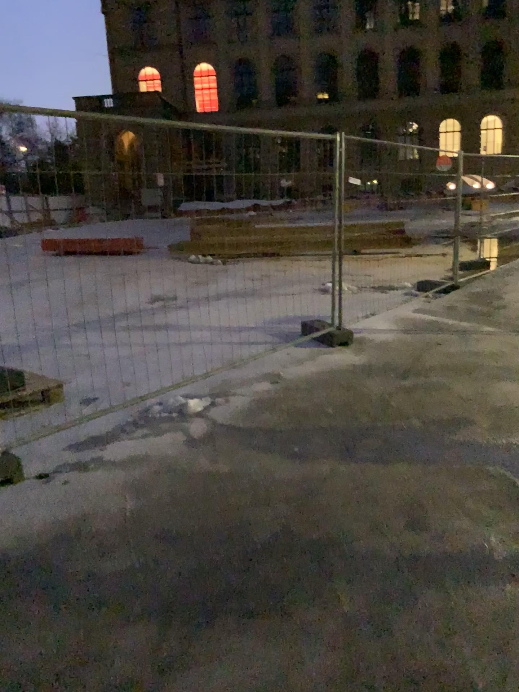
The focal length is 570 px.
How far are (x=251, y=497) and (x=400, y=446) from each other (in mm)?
1032

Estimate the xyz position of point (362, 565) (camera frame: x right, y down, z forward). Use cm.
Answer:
(42, 92, 234)

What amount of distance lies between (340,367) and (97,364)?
2.03 metres

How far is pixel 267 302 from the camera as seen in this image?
185 inches

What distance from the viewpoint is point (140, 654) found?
1.91 meters

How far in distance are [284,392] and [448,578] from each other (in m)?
2.19

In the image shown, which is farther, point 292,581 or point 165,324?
point 165,324

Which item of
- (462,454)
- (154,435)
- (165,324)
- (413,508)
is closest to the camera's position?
(413,508)

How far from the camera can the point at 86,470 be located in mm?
3205

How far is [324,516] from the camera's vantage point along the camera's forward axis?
269cm

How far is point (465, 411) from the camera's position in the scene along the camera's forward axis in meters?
3.89

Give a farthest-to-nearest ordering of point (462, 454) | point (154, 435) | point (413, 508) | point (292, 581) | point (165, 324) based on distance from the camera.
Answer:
point (165, 324), point (154, 435), point (462, 454), point (413, 508), point (292, 581)

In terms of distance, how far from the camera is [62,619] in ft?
6.82

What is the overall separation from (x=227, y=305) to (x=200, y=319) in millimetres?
277

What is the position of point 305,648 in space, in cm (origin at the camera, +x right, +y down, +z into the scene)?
(16, 103, 191)

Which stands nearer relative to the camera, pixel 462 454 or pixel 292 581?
pixel 292 581

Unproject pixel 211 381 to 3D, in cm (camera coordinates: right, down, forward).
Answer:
(-37, 33, 449)

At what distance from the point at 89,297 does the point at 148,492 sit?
128cm

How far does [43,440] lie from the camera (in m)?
3.47

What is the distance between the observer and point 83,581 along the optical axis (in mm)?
2281

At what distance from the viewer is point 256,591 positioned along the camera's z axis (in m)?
2.20

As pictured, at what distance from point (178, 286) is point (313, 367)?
1386 millimetres
